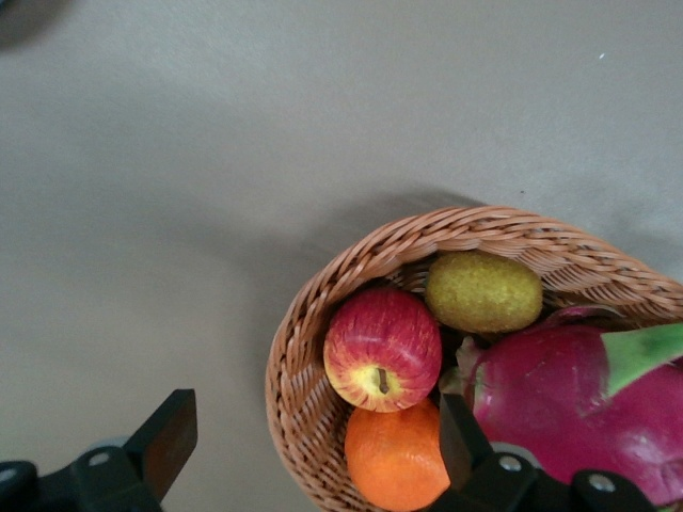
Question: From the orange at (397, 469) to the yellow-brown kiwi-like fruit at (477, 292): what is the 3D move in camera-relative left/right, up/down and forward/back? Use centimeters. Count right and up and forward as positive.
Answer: +4.2, +10.6, -1.5

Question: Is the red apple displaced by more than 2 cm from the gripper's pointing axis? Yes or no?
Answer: yes

